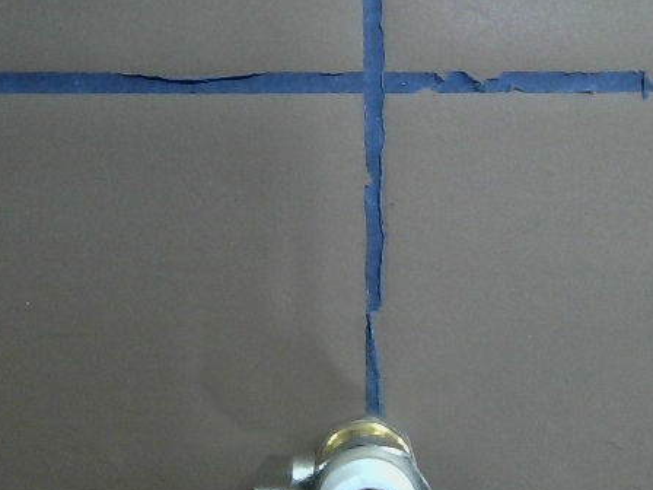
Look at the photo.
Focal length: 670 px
In camera coordinates, pixel [556, 330] has a depth of 0.303 m.
From pixel [76, 266] to pixel [561, 54] it is 0.242 m.
Seen from the camera, pixel [564, 397] lies at a depth of 0.302 m.
